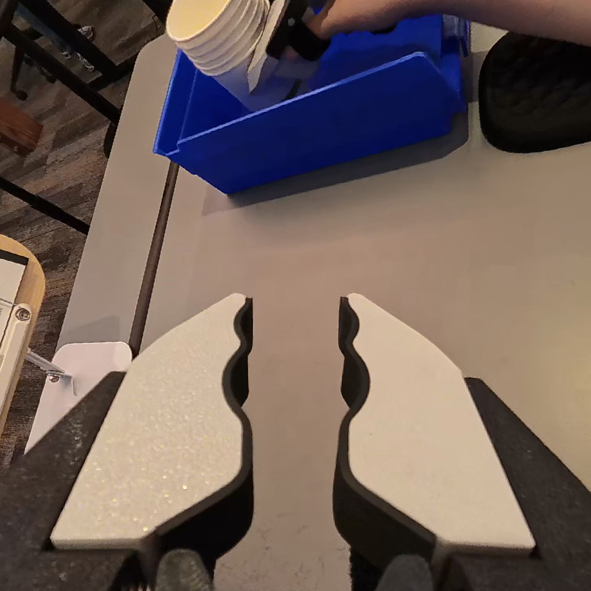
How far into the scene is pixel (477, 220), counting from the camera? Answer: The distance between the lens and pixel (477, 220) is 14.3 in.
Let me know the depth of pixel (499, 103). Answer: Pixel (499, 103) is at a depth of 14.7 in.
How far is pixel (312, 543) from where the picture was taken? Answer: From the look of it, pixel (312, 543) is 13.0 in from the camera.
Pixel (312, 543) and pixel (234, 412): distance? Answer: The segment joining pixel (312, 543) and pixel (234, 412) has a length of 11.9 in.
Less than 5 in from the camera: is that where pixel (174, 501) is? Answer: Yes.
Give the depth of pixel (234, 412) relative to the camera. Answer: In camera coordinates, pixel (234, 412) has a depth of 3.3 in.
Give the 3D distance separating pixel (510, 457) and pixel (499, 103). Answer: The Euclidean distance from pixel (510, 457) to pixel (499, 103) measures 14.7 in.
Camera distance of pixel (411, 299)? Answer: From where the picture was taken, pixel (411, 299) is about 14.5 in away.
